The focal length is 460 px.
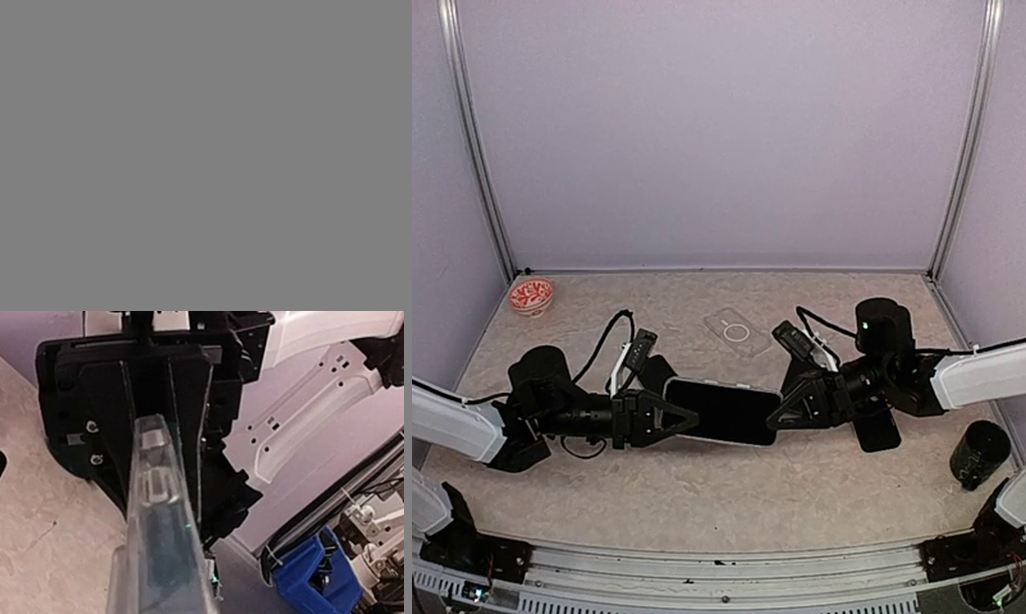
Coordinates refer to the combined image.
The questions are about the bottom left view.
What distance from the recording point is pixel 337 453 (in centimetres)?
77.5

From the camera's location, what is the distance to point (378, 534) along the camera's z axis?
130.8 cm

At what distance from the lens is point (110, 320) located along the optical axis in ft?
0.694

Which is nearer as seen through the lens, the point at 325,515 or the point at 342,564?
the point at 325,515

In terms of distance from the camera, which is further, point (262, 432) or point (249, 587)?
point (249, 587)

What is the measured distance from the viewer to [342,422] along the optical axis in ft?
2.469

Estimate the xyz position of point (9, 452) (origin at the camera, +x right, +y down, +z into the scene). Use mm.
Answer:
(-205, -12, 459)

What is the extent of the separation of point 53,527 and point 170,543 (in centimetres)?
36.6

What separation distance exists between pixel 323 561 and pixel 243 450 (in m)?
0.414

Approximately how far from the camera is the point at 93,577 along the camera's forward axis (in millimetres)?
427

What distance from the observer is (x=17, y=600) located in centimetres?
32.5

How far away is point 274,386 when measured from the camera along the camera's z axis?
689mm

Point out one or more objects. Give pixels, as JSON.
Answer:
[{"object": "clear phone case", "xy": [163, 599]}]

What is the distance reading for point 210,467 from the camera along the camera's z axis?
52.9 centimetres

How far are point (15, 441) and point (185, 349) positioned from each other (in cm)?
35.1

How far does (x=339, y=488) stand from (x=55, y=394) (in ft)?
2.231

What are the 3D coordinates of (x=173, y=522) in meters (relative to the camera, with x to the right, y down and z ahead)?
(-0.007, 0.014, 0.110)

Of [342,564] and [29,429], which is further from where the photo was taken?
[342,564]
